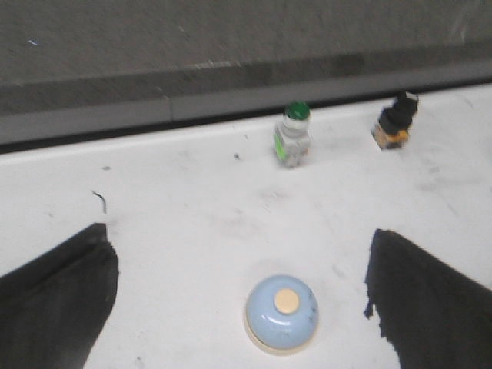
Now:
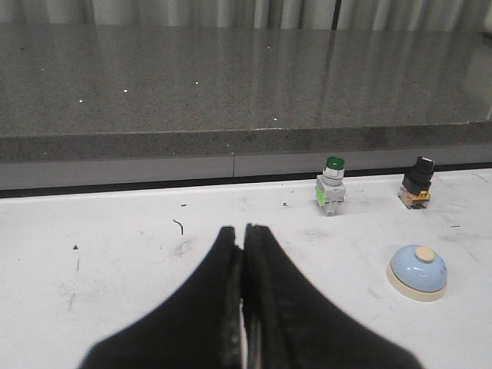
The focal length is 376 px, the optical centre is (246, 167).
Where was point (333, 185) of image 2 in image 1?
[295, 137]
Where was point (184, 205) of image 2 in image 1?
[107, 168]
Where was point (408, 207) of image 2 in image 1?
[382, 148]
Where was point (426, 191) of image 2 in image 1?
[405, 130]
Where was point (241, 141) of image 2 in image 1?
[175, 80]
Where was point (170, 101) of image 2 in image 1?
[76, 22]
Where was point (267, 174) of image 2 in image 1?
[215, 116]
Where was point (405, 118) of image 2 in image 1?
[386, 34]
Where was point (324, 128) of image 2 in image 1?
[284, 57]
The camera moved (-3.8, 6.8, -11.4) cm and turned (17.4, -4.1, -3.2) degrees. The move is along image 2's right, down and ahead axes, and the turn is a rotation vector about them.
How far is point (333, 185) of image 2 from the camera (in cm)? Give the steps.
Match in image 1: (295, 137)
Lens distortion: small
Corrected for the turn = (295, 137) rotated by (-17.4, 4.1, 3.2) degrees = (323, 257)
Disparity in y = 257 − 185 = 72 px
Pixels from centre = 257 − 167 = 90 px
Depth = (focal length × move down − pixels from centre × move ahead) ÷ disparity = (376 × 6.8 − 90 × (-11.4)) ÷ 72 = (2556.8 − (-1026)) ÷ 72 = 3582.8 ÷ 72 = 49.8 cm
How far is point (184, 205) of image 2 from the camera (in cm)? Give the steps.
Match in image 1: (107, 168)
Lens distortion: small
Corrected for the turn = (107, 168) rotated by (-17.4, 4.1, 3.2) degrees = (128, 277)
Disparity in y = 277 − 205 = 72 px
Pixels from centre = 277 − 167 = 110 px
Depth = (focal length × move down − pixels from centre × move ahead) ÷ disparity = (376 × 6.8 − 110 × (-11.4)) ÷ 72 = (2556.8 − (-1254)) ÷ 72 = 3810.8 ÷ 72 = 52.9 cm
